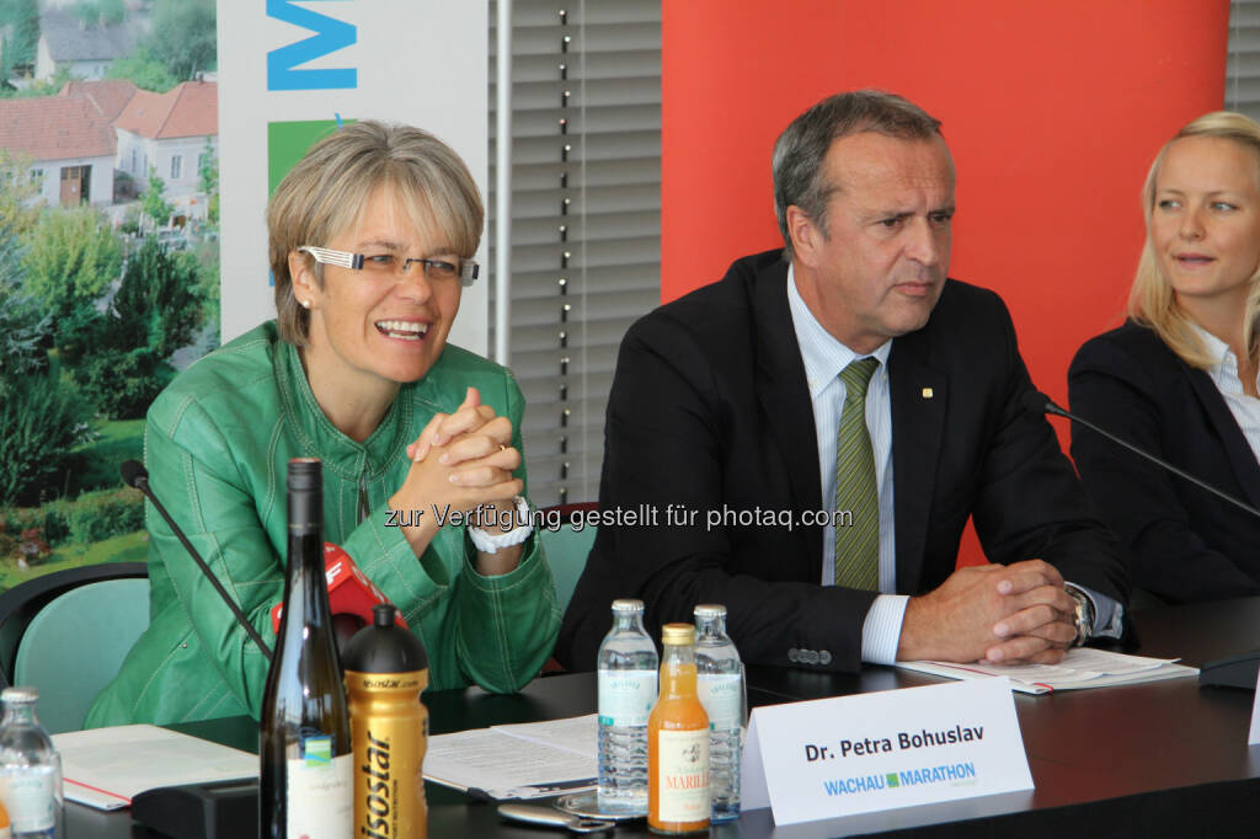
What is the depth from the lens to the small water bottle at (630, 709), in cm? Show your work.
Edges: (632, 598), (632, 819)
Actual size parallel to the image plane ≈ 20.3 cm
Apparent size = 819 - 598 = 221 px
Focal length ≈ 6510 px
Depth = focal length * actual size / apparent size = 6510 * 20.3 / 221 = 598.0 cm
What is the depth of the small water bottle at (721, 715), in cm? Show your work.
Edges: (716, 605), (732, 819)
Actual size parallel to the image plane ≈ 19.8 cm
Apparent size = sqrt((732 - 716)^2 + (819 - 605)^2) = 215 px
Depth = focal length * actual size / apparent size = 6510 * 19.8 / 215 = 599.5 cm
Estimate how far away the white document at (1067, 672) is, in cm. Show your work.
Edges: (897, 665), (1199, 672)
Actual size parallel to the image plane ≈ 31.1 cm
Apparent size = sqrt((1199 - 897)^2 + (672 - 665)^2) = 302 px
Depth = focal length * actual size / apparent size = 6510 * 31.1 / 302 = 670.4 cm
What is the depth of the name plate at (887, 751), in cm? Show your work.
Edges: (742, 788), (1025, 749)
Actual size parallel to the image plane ≈ 26.7 cm
Apparent size = sqrt((1025 - 742)^2 + (788 - 749)^2) = 286 px
Depth = focal length * actual size / apparent size = 6510 * 26.7 / 286 = 607.8 cm
